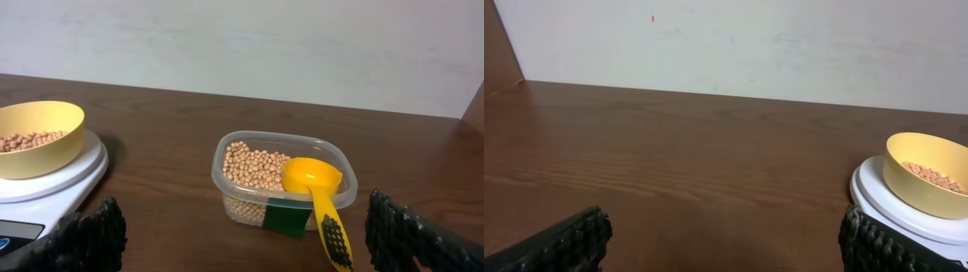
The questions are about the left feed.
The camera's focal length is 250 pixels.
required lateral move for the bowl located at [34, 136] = left
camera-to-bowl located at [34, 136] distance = 32.4 cm
